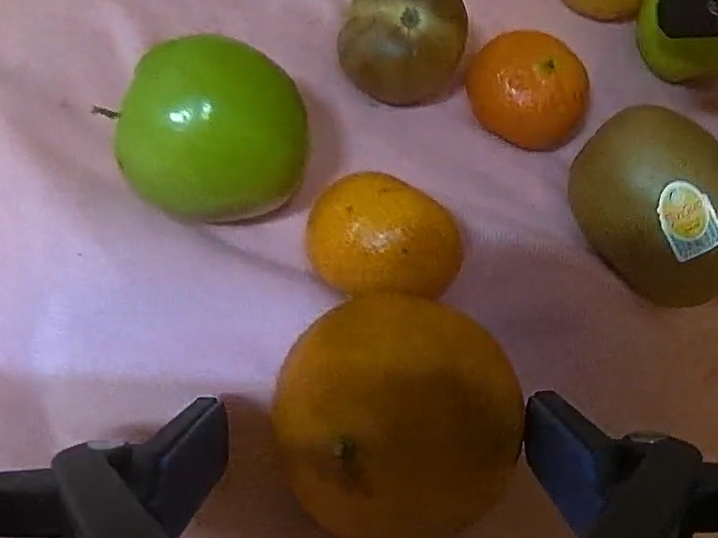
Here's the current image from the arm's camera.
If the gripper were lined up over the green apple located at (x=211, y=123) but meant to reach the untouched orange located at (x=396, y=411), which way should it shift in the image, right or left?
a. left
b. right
b. right
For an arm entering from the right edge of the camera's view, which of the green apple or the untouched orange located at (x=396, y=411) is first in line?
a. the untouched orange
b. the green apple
a. the untouched orange
